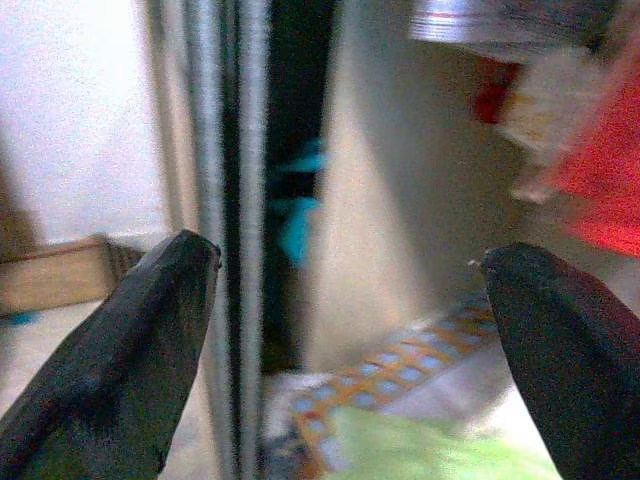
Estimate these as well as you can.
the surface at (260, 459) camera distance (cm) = 62.2
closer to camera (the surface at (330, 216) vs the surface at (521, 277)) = surface at (521, 277)
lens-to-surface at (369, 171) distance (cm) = 48.0
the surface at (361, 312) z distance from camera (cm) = 62.0
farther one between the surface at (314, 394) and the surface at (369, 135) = surface at (314, 394)
